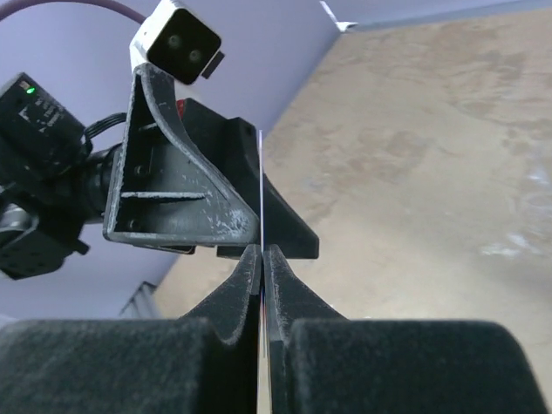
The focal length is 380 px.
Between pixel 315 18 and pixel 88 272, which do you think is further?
pixel 315 18

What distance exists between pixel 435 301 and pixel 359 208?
17.4 cm

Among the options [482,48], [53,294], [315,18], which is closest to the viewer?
[482,48]

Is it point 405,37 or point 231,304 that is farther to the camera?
point 405,37

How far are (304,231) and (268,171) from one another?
538mm

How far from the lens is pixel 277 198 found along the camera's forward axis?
0.738 feet

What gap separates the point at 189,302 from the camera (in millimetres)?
687

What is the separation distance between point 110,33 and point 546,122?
67.6 cm

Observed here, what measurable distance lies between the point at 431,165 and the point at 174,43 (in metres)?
0.358

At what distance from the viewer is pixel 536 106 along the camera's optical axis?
0.429m

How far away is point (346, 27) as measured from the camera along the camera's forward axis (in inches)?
34.45

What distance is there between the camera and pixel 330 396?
0.099ft

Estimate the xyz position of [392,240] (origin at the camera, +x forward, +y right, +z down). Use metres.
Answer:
(0.463, 0.141, 0.042)

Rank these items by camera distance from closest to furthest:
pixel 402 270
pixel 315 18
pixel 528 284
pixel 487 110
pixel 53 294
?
pixel 528 284 → pixel 402 270 → pixel 487 110 → pixel 53 294 → pixel 315 18

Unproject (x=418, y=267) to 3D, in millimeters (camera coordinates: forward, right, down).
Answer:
(422, 157, 67)

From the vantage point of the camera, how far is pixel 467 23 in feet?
1.898

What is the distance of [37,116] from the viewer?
0.777 ft

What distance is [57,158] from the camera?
248 millimetres

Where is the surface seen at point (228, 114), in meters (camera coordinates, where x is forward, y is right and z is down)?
(0.819, -0.105, -0.199)

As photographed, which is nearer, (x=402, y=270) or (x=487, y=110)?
(x=402, y=270)

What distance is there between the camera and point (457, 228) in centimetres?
41.5

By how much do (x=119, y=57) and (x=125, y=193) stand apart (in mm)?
596

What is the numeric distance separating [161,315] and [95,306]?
0.595ft
